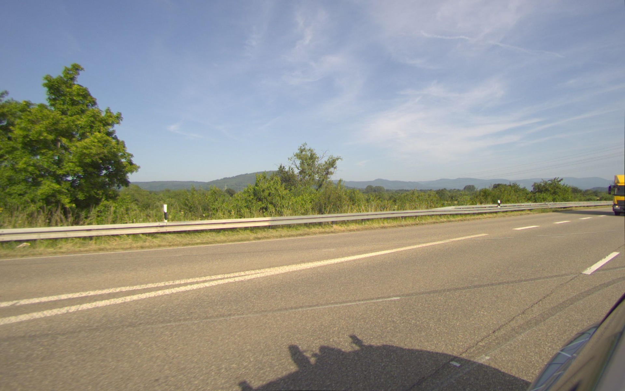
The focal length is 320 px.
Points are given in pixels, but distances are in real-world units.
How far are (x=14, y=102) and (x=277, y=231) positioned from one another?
13.8m

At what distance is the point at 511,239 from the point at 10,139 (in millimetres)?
18349

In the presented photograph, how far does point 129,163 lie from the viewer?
626 inches

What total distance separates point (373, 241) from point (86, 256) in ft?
26.1

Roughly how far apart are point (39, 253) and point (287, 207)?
39.9 ft

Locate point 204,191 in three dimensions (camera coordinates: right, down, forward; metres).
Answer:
(-6.60, -0.04, 20.50)

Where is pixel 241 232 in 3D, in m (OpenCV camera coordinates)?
(-2.51, 1.46, 12.06)

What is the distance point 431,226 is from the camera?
15.6m

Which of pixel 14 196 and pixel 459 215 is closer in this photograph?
pixel 14 196

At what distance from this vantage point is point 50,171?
519 inches

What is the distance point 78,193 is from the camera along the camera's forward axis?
13648 millimetres

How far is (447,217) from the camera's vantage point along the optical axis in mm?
20385

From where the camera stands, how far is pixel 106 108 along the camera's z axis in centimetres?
1514

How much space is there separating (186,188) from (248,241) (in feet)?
32.4

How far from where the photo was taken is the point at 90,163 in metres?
14.7

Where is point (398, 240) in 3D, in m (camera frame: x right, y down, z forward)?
(2.86, 1.49, 10.23)

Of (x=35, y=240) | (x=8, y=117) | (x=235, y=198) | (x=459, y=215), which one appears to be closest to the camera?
(x=35, y=240)

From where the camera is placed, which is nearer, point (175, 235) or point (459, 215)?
point (175, 235)

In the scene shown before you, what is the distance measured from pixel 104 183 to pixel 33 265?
958 centimetres

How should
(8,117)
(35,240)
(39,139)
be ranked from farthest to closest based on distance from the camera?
(8,117) > (39,139) > (35,240)

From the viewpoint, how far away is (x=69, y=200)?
15.2m

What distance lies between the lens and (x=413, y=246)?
9.03 metres

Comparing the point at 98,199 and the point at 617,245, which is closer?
the point at 617,245
